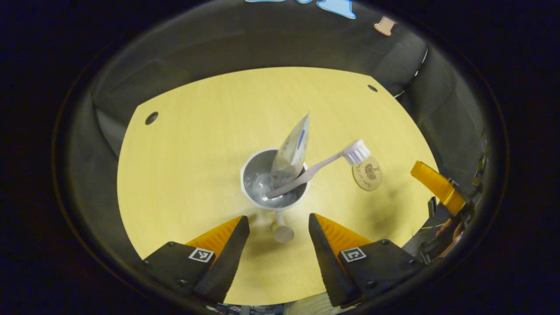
Question: What's the distance to the spot at pixel (240, 100) from the camera position?
Answer: about 41.4 cm

Question: how far away is the spot at pixel (326, 91) from the camera in this shot
Answer: about 47.6 cm

Question: What depth would a depth sensor at the camera report for the spot at pixel (285, 61)?
Answer: about 46.9 cm

Question: Depth difference? the spot at pixel (371, 82) vs. the spot at pixel (173, 187).
Answer: about 32.2 cm

Question: Is it the case that the spot at pixel (231, 202) lies farther from the camera than the spot at pixel (252, 77)?
Answer: no

